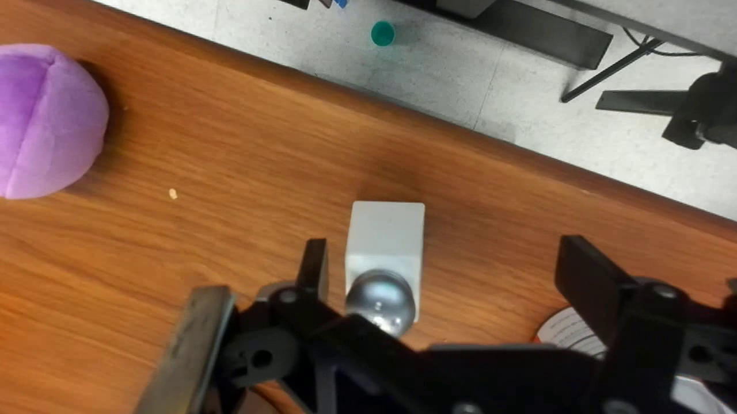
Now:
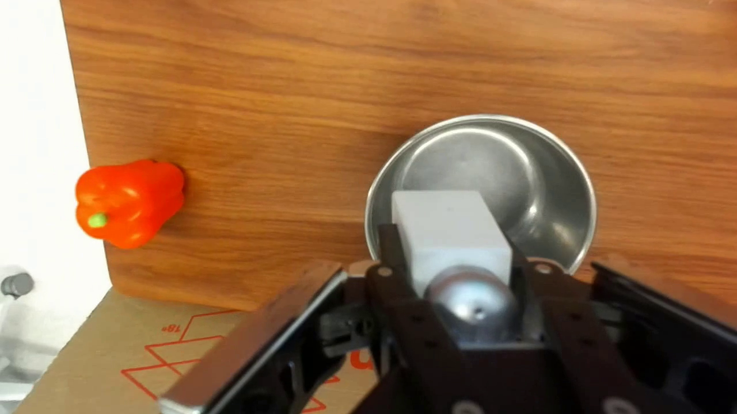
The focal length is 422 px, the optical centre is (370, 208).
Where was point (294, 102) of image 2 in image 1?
[61, 315]
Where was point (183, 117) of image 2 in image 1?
out of view
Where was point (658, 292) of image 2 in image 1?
on the gripper
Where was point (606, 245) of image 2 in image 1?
out of view
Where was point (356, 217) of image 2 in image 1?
out of view
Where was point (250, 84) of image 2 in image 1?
[19, 289]
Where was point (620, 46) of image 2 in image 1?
hidden
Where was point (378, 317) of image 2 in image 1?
on the gripper
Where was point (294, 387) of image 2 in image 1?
on the gripper
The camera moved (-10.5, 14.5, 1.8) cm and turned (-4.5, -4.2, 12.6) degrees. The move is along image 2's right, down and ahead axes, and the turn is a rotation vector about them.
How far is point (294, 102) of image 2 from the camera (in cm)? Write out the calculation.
Match in image 1: (61, 315)
Lens distortion: small
With the camera's turn undone = (61, 315) rotated by (4.5, 4.2, -12.6) degrees = (137, 333)
Disparity in y = 333 - 102 = 231 px
Pixels from centre = 333 - 208 = 125 px
Depth = (focal length * move down - pixels from centre * move ahead) / disparity = (422 * 14.5 - 125 * 1.8) / 231 = (6119 - 225) / 231 = 5894 / 231 = 25.5 cm
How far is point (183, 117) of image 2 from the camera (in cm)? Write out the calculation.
Match in image 1: out of view, so can't triangulate
Estimated depth: about 26.6 cm
